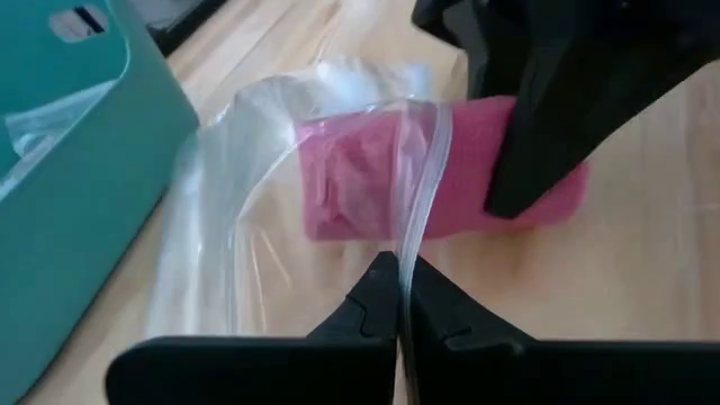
### Depth estimate for pixel 537,126, please. Use a full sentence.
The distance from the camera to pixel 537,126 is 0.111 m.

### Please report the distance between the lens and pixel 350,152. Use a full sentence.
Looking through the camera, pixel 350,152 is about 0.118 m away.

### What's the camera's distance to pixel 468,32? Use a full sentence.
The distance between the lens and pixel 468,32 is 0.150 m.

### Give me the range from the camera to pixel 610,320. Use a full sentence.
The estimated depth of pixel 610,320 from the camera is 0.129 m.

### Pixel 402,83 — depth? Use a full sentence.
The z-distance from the camera to pixel 402,83 is 0.252 m.

### What distance separates pixel 671,216 from the camera? Use a full sentence.
The camera is separated from pixel 671,216 by 0.144 m.

### Can you tell how far pixel 543,276 is from the camera? Use a full sentence.
In camera coordinates, pixel 543,276 has a depth of 0.145 m.

